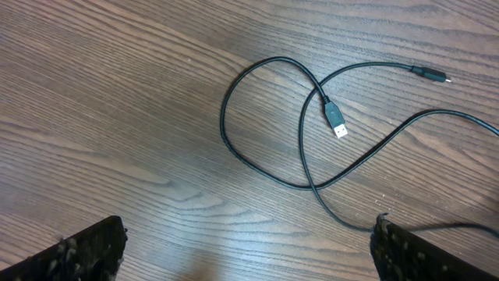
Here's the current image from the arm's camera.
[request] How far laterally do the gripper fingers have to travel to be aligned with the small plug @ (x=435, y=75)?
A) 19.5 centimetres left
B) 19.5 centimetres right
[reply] B
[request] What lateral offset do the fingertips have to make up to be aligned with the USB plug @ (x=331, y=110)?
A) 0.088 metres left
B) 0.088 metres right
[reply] B
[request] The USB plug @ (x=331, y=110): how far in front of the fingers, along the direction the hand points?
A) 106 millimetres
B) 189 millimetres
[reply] B
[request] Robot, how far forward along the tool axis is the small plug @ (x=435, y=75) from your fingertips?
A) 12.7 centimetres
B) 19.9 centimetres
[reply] B
